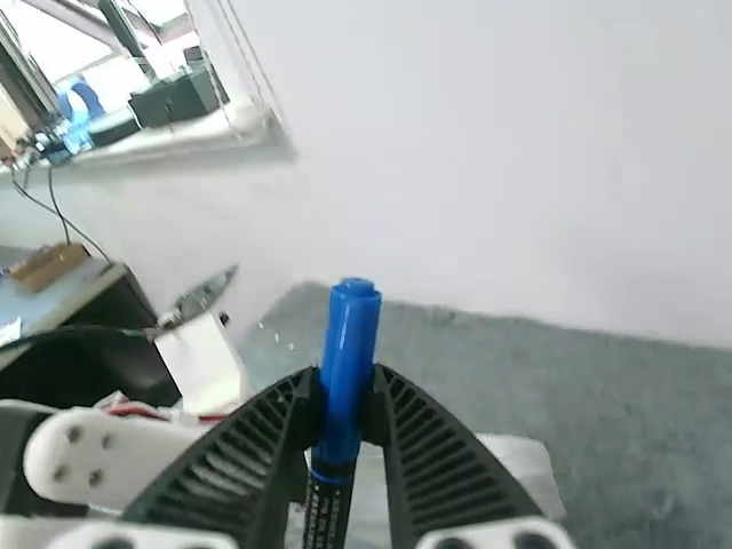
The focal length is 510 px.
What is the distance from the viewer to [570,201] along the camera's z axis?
45.9cm

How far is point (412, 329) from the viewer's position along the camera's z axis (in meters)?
0.633

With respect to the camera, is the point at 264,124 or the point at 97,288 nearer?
the point at 264,124

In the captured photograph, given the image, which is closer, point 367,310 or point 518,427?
point 367,310

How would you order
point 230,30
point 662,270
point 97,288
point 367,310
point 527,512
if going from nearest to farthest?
point 527,512 → point 367,310 → point 662,270 → point 230,30 → point 97,288

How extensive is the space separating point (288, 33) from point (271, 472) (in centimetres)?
51.1

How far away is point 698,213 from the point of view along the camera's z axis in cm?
40.0

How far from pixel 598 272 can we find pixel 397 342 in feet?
0.801

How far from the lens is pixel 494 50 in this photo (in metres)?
0.414

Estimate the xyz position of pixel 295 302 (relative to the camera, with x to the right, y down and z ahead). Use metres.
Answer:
(-0.124, 0.042, 0.788)

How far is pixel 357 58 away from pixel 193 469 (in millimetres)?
469

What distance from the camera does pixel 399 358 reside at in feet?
1.965

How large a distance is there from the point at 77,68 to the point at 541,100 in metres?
1.173

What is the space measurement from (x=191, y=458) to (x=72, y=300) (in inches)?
50.42

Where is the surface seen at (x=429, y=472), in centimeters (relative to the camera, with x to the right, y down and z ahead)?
(0.9, 3.5, 9.2)

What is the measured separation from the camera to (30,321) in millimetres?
1169

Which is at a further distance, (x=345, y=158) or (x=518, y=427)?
(x=345, y=158)

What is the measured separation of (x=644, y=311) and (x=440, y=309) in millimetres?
235

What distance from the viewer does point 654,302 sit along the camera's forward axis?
469 mm

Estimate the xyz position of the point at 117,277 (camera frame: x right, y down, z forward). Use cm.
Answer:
(-62.2, 0.6, 124.2)

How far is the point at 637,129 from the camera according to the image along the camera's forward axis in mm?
389

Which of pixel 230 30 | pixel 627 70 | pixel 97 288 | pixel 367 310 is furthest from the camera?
pixel 97 288

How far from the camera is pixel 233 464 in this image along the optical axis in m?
0.092
